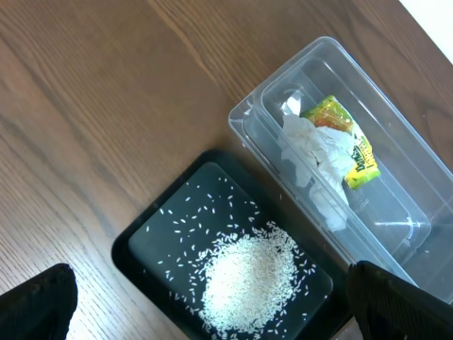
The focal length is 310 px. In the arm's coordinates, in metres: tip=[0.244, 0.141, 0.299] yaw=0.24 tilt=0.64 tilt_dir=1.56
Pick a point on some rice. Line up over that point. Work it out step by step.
Rice: at (247, 277)
Going straight down, the gripper lands at: (165, 234)
Error right in the image: about 0.109 m
Error up in the image: about -0.055 m
Image right, in the arm's axes = (cos(yaw), sin(yaw)) = (cos(0.24), sin(0.24)) = (0.971, 0.238)
Image up, in the arm's axes = (-sin(yaw), cos(yaw)) = (-0.238, 0.971)
Move = error right * image right + error up * image up = 0.109 * (0.971, 0.238) + (-0.055) * (-0.238, 0.971) = (0.119, -0.027) m
Target = tip + move = (0.244, 0.141) + (0.119, -0.027) = (0.363, 0.114) m
Length of the move = sqrt(0.119^2 + (-0.027)^2) = 0.122 m
Lined up before the move (within 0.02 m)? 0.122 >= 0.02, so no
